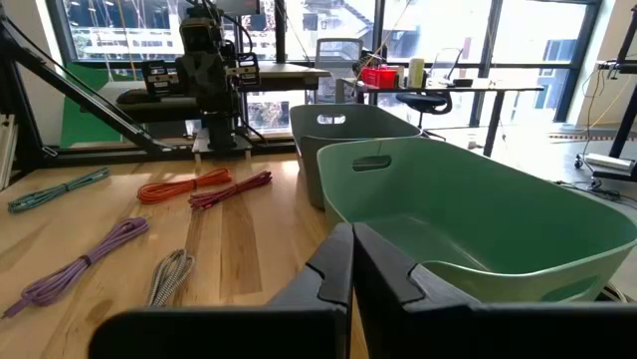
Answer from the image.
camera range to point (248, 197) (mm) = 544
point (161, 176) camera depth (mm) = 623
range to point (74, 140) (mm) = 3042
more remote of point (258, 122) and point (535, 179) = point (258, 122)
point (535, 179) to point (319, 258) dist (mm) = 325
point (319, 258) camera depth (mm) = 78
